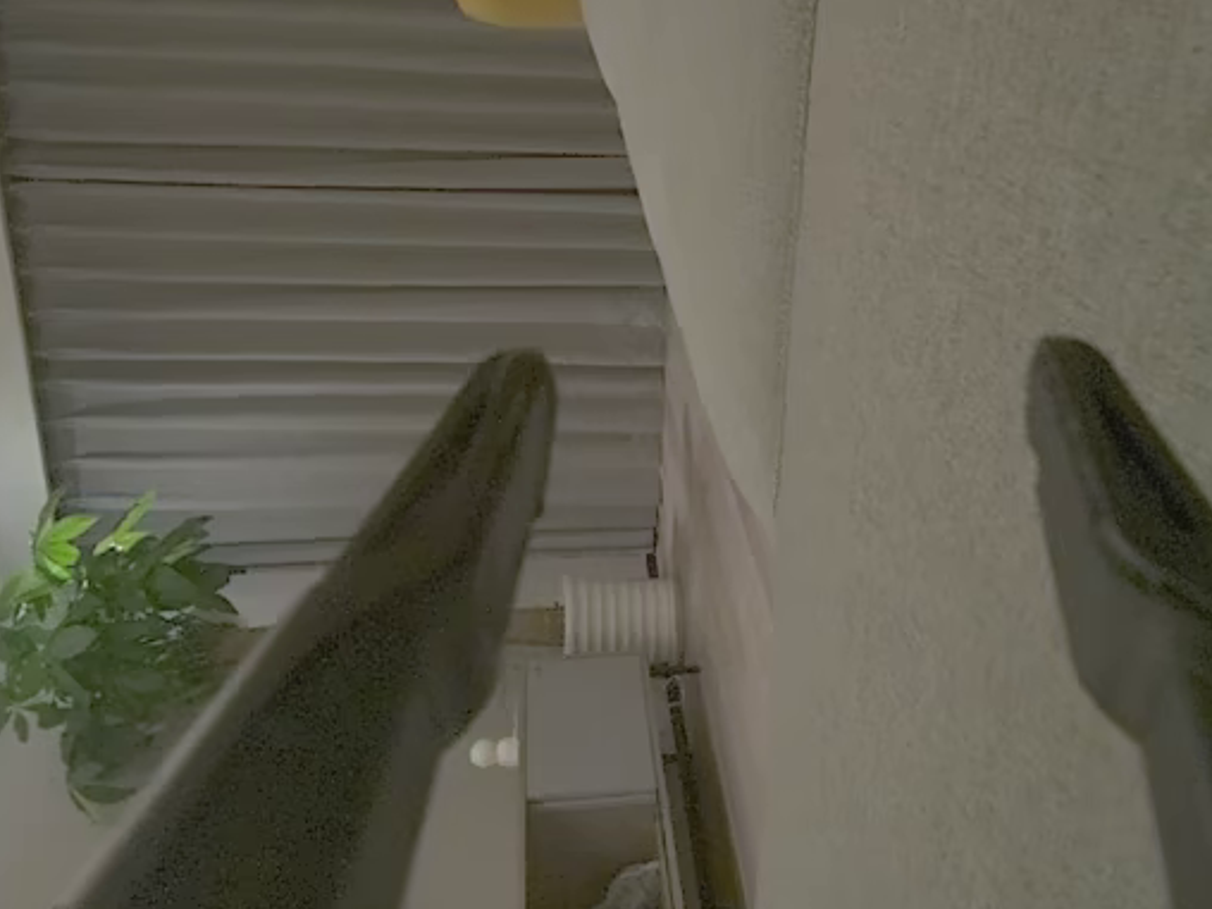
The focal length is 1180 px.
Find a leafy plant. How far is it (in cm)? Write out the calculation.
Pixel: (110, 619)
Endpoints: (17, 735), (189, 519)
Size in the image = √((189 − 17)² + (735 − 519)²) = 276 px
Actual size ≈ 71.7 cm
Distance = focal length × actual size / size in the image = 1180 × 71.7 / 276 = 306.5 cm
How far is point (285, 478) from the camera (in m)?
3.939
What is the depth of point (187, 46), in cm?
344.4
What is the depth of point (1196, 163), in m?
0.161
